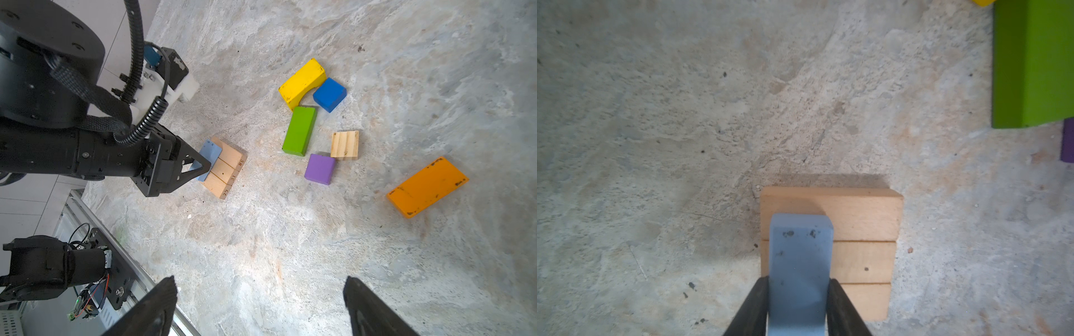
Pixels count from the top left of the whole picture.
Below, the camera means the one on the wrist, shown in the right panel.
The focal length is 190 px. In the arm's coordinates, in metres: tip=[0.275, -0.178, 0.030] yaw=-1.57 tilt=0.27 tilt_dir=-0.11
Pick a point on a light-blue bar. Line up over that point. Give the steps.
Light-blue bar: at (800, 262)
Going straight down, the gripper lands at: (793, 288)
Offset right in the image ≈ 0.003 m
Offset up in the image ≈ 0.017 m
Image right, in the arm's axes = (cos(yaw), sin(yaw)) = (cos(-1.57), sin(-1.57)) = (0.001, -1.000)
Image up, in the arm's axes = (-sin(yaw), cos(yaw)) = (1.000, 0.001)
Move = offset right * image right + offset up * image up = 0.003 * (0.001, -1.000) + 0.017 * (1.000, 0.001) = (0.017, -0.003) m
Target = tip + move = (0.275, -0.178) + (0.017, -0.003) = (0.292, -0.181) m
Length of the move = sqrt(0.017^2 + (-0.003)^2) = 0.017 m
Lined up before moving (within 0.02 m)? 0.017 < 0.02, so yes
